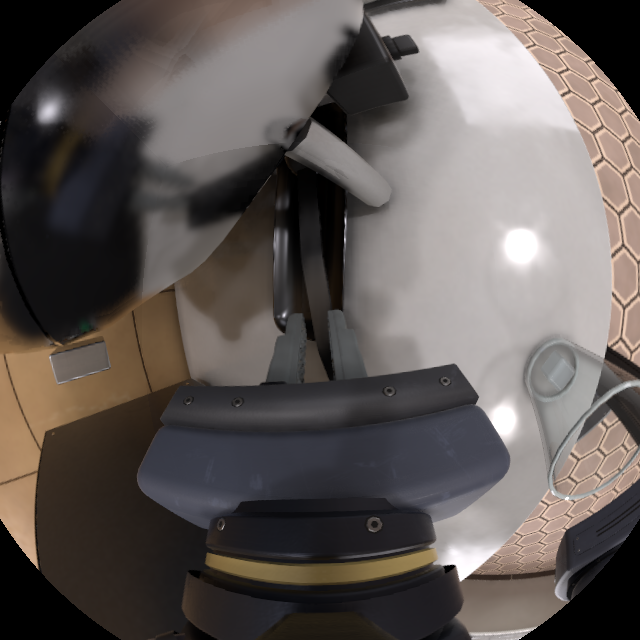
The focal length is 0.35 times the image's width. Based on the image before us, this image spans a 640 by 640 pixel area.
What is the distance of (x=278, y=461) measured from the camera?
0.049 meters

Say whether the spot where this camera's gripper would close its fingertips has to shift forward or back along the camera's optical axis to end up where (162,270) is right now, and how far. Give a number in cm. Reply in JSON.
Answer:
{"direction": "back", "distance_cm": 7.3}

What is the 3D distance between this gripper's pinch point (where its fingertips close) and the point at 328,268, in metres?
0.070

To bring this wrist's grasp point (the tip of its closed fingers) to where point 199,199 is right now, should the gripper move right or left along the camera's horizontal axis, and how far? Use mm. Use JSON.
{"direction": "left", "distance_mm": 43}

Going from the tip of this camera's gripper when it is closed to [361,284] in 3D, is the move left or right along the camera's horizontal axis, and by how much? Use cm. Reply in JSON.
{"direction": "right", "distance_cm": 3.9}

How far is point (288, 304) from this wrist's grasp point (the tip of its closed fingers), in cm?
8.7

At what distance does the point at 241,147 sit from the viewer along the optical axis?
0.205ft

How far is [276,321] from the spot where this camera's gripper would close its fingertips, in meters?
0.092

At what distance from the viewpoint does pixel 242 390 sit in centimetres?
7.5

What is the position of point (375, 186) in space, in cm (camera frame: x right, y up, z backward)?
(3.9, 9.3, -13.7)

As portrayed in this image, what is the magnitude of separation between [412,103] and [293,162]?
0.436ft

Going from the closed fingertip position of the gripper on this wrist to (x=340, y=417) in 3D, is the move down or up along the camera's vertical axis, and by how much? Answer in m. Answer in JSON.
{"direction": "down", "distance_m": 0.025}

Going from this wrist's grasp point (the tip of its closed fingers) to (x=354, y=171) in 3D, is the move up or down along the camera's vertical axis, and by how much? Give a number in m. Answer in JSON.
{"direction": "up", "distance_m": 0.093}

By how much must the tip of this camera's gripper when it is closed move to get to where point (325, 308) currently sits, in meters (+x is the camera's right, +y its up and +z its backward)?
(0.007, 0.012, -0.021)

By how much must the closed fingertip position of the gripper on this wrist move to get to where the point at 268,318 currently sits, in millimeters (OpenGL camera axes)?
(-60, 5, -108)

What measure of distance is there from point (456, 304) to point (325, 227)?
0.135m

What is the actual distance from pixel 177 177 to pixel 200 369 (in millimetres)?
446

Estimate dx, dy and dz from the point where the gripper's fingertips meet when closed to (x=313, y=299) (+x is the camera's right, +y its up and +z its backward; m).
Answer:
(-0.003, 0.020, -0.023)

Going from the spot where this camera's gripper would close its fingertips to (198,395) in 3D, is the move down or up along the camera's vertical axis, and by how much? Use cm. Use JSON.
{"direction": "down", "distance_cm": 2.5}

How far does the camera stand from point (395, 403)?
6.4cm
